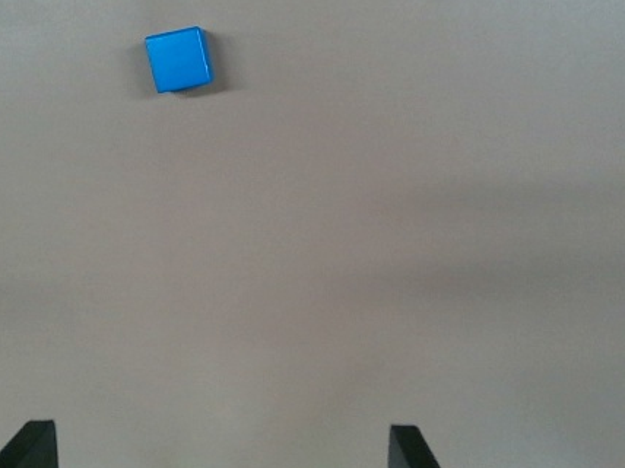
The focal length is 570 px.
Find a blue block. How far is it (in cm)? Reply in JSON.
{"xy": [180, 59], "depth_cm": 50.2}
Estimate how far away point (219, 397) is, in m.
0.658
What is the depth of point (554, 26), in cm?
54.2
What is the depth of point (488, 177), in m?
0.585
